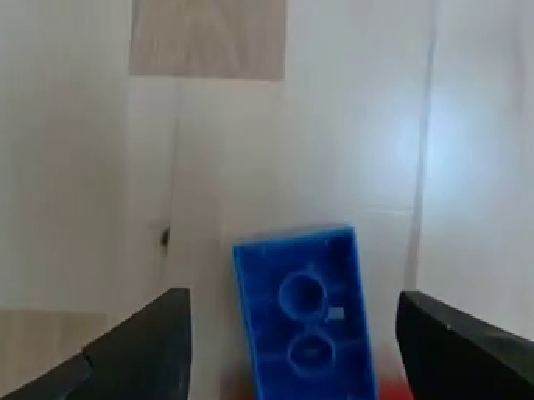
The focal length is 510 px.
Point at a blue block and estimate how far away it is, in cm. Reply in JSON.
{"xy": [298, 270], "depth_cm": 13.5}
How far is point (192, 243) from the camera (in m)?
0.16
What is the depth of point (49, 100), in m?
0.16
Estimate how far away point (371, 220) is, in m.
0.15
